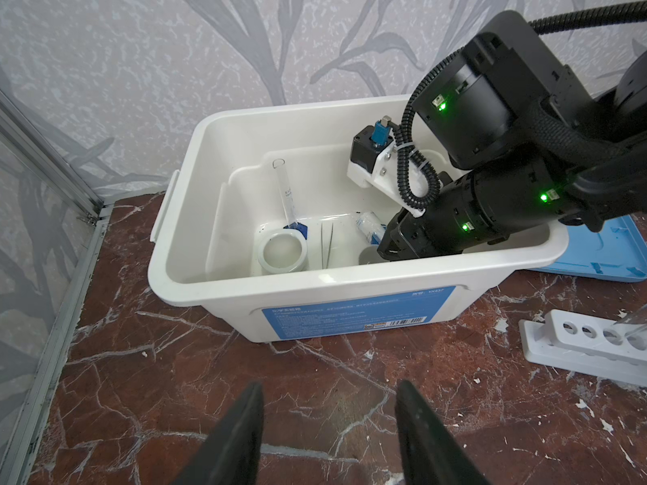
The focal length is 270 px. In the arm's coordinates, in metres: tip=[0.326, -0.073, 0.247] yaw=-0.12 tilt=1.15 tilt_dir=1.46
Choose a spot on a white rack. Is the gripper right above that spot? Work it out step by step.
White rack: pixel (616, 353)
Going straight down, the gripper lands at: (336, 451)
Error right in the picture: about 0.288 m
Error up in the picture: about 0.069 m
Picture right, in the arm's axes = (cos(yaw), sin(yaw)) = (cos(-0.12), sin(-0.12)) = (0.993, -0.120)
Picture up, in the arm's axes = (-sin(yaw), cos(yaw)) = (0.120, 0.993)
Move = error right * picture right + error up * picture up = 0.288 * (0.993, -0.120) + 0.069 * (0.120, 0.993) = (0.294, 0.034) m
Goal = tip + move = (0.326, -0.073) + (0.294, 0.034) = (0.620, -0.039) m
Length of the move = sqrt(0.294^2 + 0.034^2) = 0.296 m
Lined up (within 0.02 m)? 0.296 >= 0.02, so no
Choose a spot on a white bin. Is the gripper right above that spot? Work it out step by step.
White bin: pixel (363, 281)
Going straight down, the gripper lands at: (336, 451)
Error right in the picture: about 0.023 m
Error up in the picture: about 0.082 m
Picture right, in the arm's axes = (cos(yaw), sin(yaw)) = (cos(-0.12), sin(-0.12)) = (0.993, -0.120)
Picture up, in the arm's axes = (-sin(yaw), cos(yaw)) = (0.120, 0.993)
Move = error right * picture right + error up * picture up = 0.023 * (0.993, -0.120) + 0.082 * (0.120, 0.993) = (0.033, 0.079) m
Goal = tip + move = (0.326, -0.073) + (0.033, 0.079) = (0.359, 0.006) m
Length of the move = sqrt(0.033^2 + 0.079^2) = 0.086 m
Lined up (within 0.02 m)? 0.086 >= 0.02, so no
